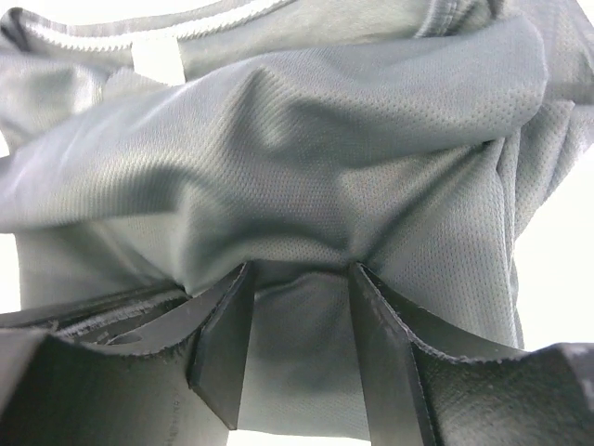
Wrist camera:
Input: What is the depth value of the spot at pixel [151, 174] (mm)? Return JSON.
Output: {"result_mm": 114}
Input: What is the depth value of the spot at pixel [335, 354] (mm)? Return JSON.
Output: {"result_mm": 145}
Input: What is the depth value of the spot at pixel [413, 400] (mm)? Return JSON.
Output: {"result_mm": 65}
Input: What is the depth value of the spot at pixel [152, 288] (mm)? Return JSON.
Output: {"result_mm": 165}
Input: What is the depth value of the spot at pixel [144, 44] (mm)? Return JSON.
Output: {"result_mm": 145}
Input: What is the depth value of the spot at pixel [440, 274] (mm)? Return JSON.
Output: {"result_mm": 120}
